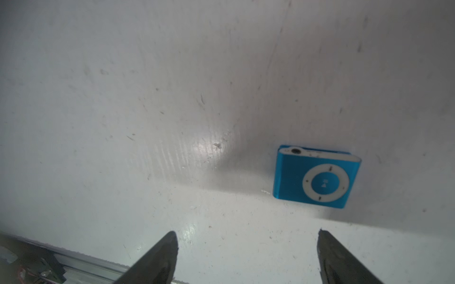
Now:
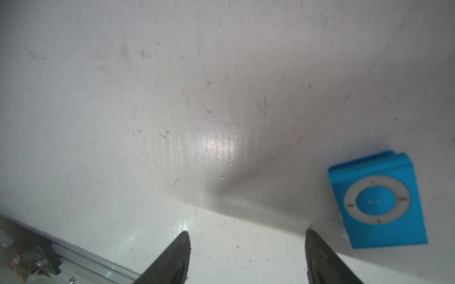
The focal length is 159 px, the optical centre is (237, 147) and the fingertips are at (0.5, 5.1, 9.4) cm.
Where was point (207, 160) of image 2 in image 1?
[169, 154]
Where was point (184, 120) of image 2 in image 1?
[145, 122]
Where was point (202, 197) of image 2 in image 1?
[173, 187]
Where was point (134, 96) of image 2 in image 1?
[101, 108]
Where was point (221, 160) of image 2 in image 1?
[180, 152]
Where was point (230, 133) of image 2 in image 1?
[182, 128]
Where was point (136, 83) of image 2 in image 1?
[101, 96]
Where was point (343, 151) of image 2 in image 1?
[267, 131]
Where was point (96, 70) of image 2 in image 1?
[67, 89]
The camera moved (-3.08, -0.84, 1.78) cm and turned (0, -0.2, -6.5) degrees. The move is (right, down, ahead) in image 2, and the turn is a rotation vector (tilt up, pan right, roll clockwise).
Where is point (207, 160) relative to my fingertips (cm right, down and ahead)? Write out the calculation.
In image 1: (169, 154)
Lens distortion: small
Corrected for the turn = (169, 154) rotated by (0, 0.2, 6.5) degrees = (169, 146)
Parallax in x = 169 - 207 = -38 px
Pixels from centre = 169 - 237 = -68 px
Depth = (focal length * move right - pixels from centre * move ahead) / parallax = (159 * (-3.08) - (-68) * 1.78) / (-38) = (-489.72 - (-121.04)) / (-38) = -368.68 / (-38) = 9.7 cm
Right of the camera = (x - centre x) * depth / focal length = (207 - 237) * 9.7 / 159 = -1.8 cm
Down from the camera = (y - centre y) * depth / focal length = (160 - 147) * 9.7 / 159 = 0.8 cm
Offset = (right, down, depth) - fingertips = (-1.8, 0.8, 9.7) - (0.5, 5.1, 9.4) = (-2.3, -4.3, 0.3) cm
Would the fingertips close on that exact spot? no
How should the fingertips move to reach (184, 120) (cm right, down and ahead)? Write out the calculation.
In image 1: (145, 122)
Lens distortion: small
Corrected for the turn = (145, 122) rotated by (0, 0.2, 6.5) degrees = (149, 112)
Parallax in x = 149 - 184 = -35 px
Pixels from centre = 149 - 237 = -88 px
Depth = (focal length * move right - pixels from centre * move ahead) / parallax = (159 * (-3.08) - (-88) * 1.78) / (-35) = (-489.72 - (-156.64)) / (-35) = -333.08 / (-35) = 9.5 cm
Right of the camera = (x - centre x) * depth / focal length = (184 - 237) * 9.5 / 159 = -3.2 cm
Down from the camera = (y - centre y) * depth / focal length = (120 - 147) * 9.5 / 159 = -1.6 cm
Offset = (right, down, depth) - fingertips = (-3.2, -1.6, 9.5) - (0.5, 5.1, 9.4) = (-3.7, -6.7, 0.1) cm
Would the fingertips close on that exact spot? no
